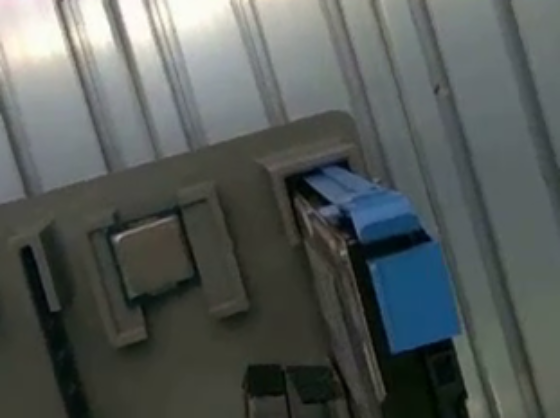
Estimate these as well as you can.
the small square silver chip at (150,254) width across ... 3.2 cm
